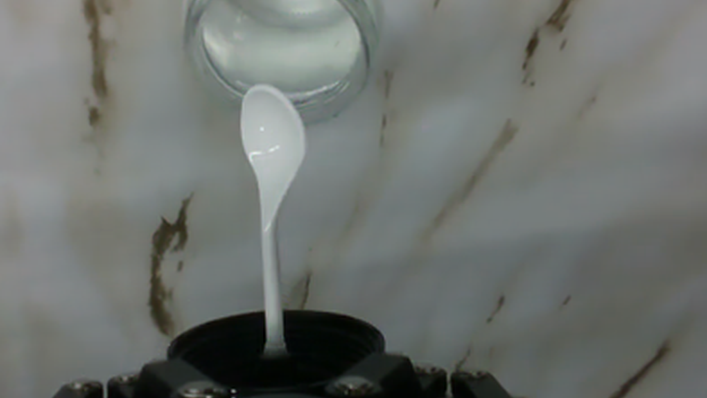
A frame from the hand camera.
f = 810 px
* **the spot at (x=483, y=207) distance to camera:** 41.1 centimetres.
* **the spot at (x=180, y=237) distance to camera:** 43.0 centimetres.
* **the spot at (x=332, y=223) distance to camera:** 42.1 centimetres.
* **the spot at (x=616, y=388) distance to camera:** 49.7 centimetres.
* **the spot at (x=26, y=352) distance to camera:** 49.2 centimetres.
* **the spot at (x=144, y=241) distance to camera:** 43.2 centimetres.
